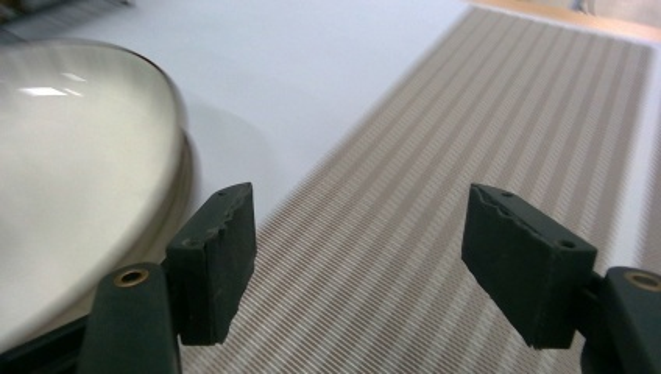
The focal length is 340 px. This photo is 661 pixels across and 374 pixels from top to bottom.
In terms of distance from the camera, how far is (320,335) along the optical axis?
0.146 m

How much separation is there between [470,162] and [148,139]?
19.0 cm

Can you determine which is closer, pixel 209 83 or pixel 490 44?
pixel 209 83

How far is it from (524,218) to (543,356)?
0.097m

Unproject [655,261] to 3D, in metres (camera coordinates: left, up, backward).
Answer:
(-0.158, -0.036, -0.162)

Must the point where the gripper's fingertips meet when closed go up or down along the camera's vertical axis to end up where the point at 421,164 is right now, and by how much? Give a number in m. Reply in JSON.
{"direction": "up", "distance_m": 0.022}

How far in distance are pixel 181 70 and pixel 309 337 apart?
0.779 ft

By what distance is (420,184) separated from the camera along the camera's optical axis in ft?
0.641

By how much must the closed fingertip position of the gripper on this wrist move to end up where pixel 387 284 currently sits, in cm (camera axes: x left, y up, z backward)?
(-1.9, -3.8, -4.7)

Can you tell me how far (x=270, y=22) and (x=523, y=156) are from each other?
0.831ft

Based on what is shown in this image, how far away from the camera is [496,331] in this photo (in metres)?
0.145

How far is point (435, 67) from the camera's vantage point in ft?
0.878

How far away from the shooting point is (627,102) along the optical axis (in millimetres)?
234

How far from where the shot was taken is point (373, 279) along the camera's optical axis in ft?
0.528

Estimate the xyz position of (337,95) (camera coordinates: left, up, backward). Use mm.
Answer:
(-6, 67, -250)

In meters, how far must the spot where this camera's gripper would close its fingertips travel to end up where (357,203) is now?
0.077

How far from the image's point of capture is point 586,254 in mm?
65

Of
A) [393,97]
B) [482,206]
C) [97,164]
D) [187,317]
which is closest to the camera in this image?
[187,317]

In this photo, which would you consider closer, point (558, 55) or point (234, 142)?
point (234, 142)

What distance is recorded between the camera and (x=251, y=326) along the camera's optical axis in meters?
0.150

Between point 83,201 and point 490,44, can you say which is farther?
point 490,44

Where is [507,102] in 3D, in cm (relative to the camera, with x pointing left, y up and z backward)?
(-12.6, 6.0, -23.8)

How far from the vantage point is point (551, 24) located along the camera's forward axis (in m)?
0.305

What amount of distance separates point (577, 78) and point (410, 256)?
205 mm

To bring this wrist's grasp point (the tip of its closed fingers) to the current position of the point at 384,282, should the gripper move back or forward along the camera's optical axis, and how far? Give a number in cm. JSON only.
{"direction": "forward", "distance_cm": 4.8}

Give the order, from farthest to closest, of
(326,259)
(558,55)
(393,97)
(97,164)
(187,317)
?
1. (558,55)
2. (393,97)
3. (97,164)
4. (326,259)
5. (187,317)

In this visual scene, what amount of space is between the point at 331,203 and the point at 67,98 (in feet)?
0.592
